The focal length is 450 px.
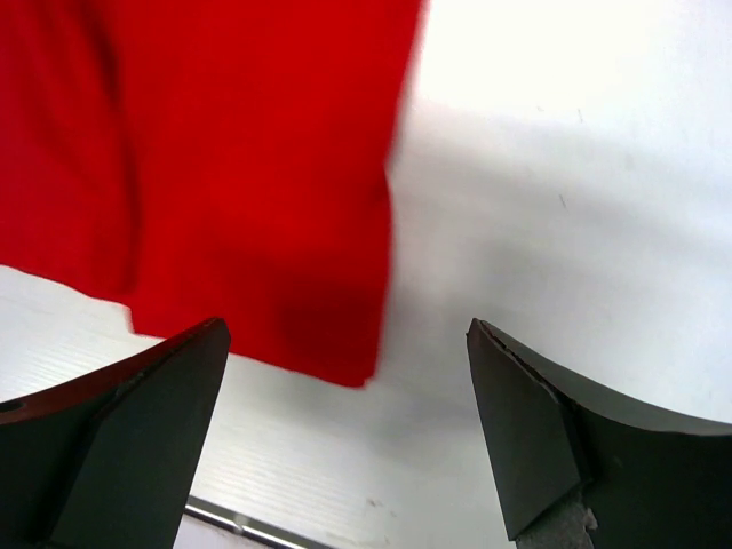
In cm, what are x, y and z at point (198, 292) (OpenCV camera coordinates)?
(-7.5, 0.5, 19.9)

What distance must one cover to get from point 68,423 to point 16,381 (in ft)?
0.766

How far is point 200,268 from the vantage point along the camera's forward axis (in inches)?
7.66

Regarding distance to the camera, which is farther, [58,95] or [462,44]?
[58,95]

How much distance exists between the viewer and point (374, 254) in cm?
17.9

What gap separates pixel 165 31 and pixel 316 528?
24.8 cm

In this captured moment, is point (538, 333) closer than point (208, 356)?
No

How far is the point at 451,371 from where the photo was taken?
0.633ft

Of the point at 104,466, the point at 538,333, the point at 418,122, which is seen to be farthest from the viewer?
the point at 538,333

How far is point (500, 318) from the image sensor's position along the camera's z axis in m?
0.180

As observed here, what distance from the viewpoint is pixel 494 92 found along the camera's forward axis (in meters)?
0.149

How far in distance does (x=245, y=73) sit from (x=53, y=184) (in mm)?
103

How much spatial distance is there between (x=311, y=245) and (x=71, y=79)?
11.3 cm

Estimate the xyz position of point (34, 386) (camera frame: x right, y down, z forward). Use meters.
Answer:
(-0.185, 0.058, 0.247)

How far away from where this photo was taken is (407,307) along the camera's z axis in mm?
185

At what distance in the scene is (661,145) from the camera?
146mm

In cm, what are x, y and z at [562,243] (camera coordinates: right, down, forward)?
(7.2, -1.4, 16.4)

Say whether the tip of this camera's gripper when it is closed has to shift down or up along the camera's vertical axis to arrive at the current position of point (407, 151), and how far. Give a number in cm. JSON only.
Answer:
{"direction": "up", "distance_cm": 6.3}

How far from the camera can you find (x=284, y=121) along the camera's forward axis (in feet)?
0.540

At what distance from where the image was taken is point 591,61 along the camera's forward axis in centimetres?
14.1

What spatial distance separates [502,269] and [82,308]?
198 mm

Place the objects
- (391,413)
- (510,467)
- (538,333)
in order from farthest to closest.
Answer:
(391,413), (538,333), (510,467)

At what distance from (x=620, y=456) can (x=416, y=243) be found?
0.120 meters

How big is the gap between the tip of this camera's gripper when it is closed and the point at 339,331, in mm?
46

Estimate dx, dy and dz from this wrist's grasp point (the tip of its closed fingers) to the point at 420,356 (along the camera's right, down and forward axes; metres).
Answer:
(0.030, 0.016, 0.044)

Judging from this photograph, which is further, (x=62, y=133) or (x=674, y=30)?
(x=62, y=133)

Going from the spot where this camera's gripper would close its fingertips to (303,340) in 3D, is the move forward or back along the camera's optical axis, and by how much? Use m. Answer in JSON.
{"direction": "forward", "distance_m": 0.050}
